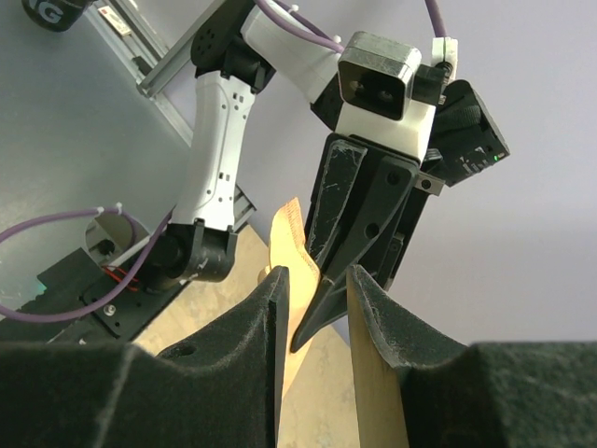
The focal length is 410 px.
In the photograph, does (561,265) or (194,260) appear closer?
(194,260)

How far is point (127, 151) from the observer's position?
2.160 feet

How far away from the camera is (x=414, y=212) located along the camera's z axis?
26.5 cm

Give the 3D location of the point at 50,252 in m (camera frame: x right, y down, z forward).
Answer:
(-0.295, 0.034, 0.497)

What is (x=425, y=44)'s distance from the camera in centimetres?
60.0

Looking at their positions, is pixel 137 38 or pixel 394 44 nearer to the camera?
pixel 394 44

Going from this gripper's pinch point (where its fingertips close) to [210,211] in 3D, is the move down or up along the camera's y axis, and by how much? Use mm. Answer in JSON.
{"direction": "up", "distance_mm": 33}

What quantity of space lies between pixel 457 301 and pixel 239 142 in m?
0.524

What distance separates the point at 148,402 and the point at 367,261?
23.2 centimetres

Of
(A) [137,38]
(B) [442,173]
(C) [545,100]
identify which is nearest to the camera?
(B) [442,173]

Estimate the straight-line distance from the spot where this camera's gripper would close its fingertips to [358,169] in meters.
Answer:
0.110

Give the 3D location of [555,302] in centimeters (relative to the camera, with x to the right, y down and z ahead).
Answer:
(46.8, 14.3, 70.4)

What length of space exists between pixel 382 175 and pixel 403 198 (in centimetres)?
1.8

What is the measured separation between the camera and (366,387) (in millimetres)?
84

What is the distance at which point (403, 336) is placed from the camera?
0.080 metres

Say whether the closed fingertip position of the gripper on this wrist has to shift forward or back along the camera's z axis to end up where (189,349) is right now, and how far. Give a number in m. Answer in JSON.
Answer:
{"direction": "back", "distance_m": 0.074}

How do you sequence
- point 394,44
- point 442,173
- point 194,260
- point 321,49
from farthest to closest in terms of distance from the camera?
1. point 194,260
2. point 321,49
3. point 442,173
4. point 394,44

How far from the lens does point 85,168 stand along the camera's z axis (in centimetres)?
58.8

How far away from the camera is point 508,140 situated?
61.8 centimetres

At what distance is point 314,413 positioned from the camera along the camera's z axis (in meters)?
0.702

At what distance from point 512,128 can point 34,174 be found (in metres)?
0.675

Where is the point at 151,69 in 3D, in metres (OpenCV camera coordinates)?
(-0.275, -0.290, 0.780)

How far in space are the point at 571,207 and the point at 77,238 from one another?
0.731 m

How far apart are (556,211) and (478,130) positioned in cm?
46.4

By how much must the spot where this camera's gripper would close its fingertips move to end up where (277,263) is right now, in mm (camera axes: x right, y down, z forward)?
(-16, 0, 31)

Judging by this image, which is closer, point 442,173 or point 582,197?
point 442,173

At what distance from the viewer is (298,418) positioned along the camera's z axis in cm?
67.0
